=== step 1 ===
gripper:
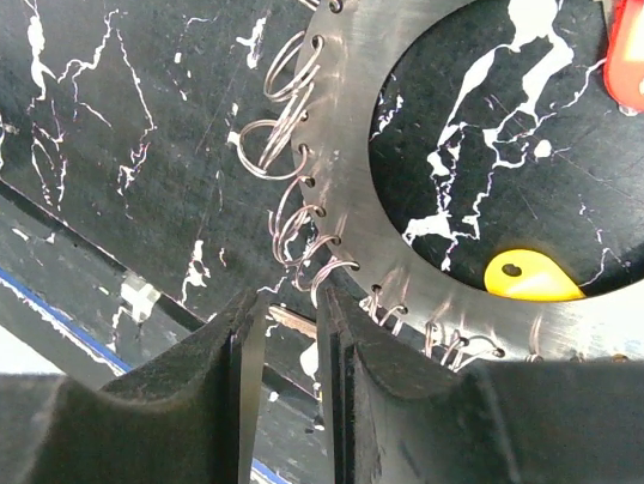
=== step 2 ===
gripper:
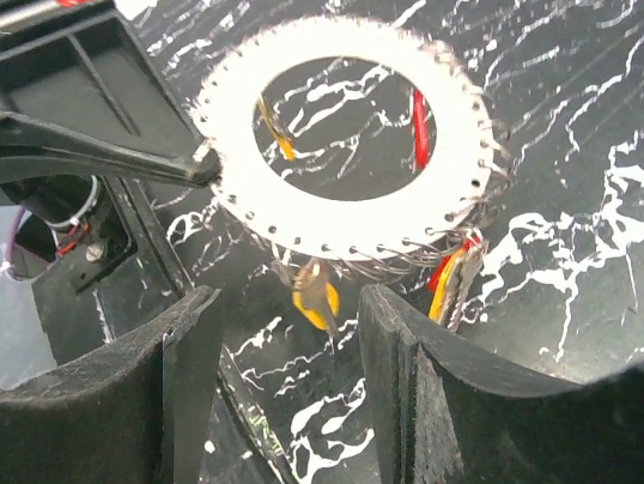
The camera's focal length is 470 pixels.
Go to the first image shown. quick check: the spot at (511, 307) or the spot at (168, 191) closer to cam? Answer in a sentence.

The spot at (511, 307) is closer.

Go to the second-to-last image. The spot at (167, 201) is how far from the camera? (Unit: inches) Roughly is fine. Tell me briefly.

Roughly 8 inches from the viewpoint.

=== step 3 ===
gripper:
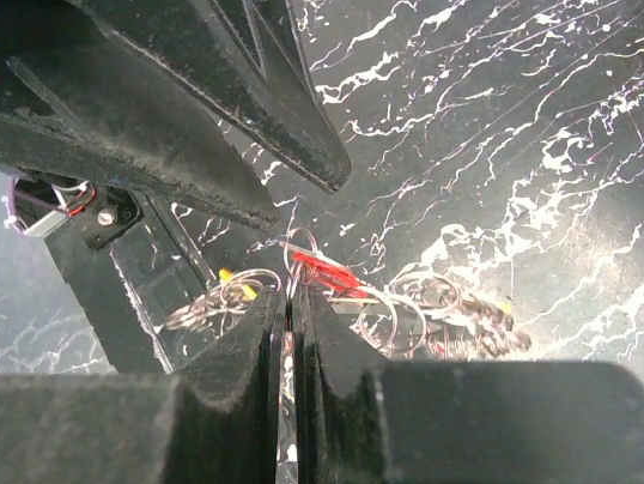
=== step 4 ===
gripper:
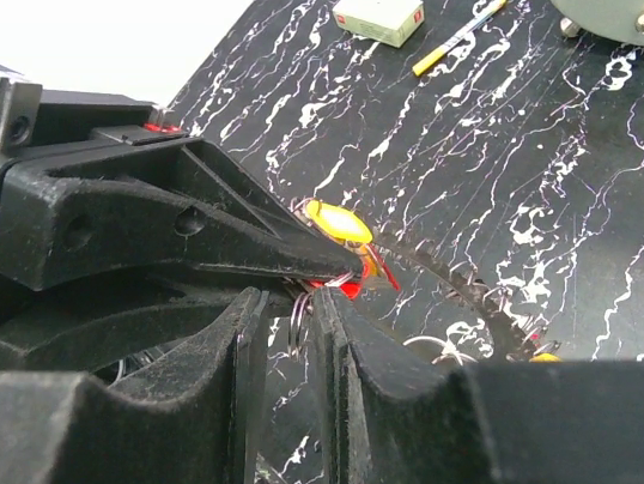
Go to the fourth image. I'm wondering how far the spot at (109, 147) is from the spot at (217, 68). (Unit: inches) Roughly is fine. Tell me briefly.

About 27 inches, straight-line.

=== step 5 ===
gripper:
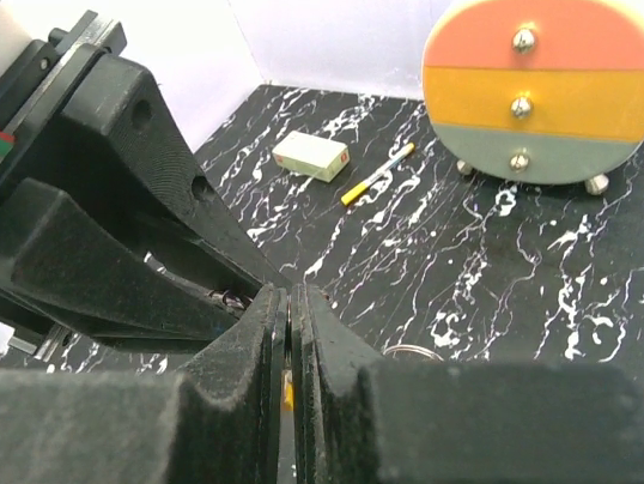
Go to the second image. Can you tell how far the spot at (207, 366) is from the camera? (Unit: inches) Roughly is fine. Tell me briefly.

Maybe 5 inches.

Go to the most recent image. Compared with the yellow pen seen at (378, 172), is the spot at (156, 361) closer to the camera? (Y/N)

Y.

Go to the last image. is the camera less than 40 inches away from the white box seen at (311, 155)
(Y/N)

Y.

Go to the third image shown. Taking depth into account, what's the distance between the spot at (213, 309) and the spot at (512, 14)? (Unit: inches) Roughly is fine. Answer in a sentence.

That's roughly 16 inches.

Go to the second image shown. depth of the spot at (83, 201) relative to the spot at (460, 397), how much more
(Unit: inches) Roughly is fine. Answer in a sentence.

The spot at (83, 201) is farther by 14 inches.

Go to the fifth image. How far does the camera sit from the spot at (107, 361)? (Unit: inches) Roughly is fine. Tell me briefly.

24 inches.

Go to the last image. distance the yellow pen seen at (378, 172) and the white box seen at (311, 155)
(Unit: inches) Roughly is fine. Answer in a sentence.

It's about 4 inches.

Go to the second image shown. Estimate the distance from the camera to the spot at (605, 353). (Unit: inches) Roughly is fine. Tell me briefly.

10 inches or so.

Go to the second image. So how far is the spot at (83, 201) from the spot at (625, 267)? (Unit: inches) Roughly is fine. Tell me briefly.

Looks like 17 inches.

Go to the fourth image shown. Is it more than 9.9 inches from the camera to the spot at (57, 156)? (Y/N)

N.

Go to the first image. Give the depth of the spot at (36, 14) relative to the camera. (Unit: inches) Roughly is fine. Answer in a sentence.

The depth is 7 inches.

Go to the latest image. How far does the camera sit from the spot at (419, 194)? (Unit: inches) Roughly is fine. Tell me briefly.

Estimated at 25 inches.

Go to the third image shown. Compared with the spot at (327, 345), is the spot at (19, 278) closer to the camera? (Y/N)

N.

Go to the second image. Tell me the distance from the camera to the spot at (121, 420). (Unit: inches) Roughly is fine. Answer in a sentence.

It's 3 inches away.

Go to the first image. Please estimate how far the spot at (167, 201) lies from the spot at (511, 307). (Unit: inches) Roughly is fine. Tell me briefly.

5 inches

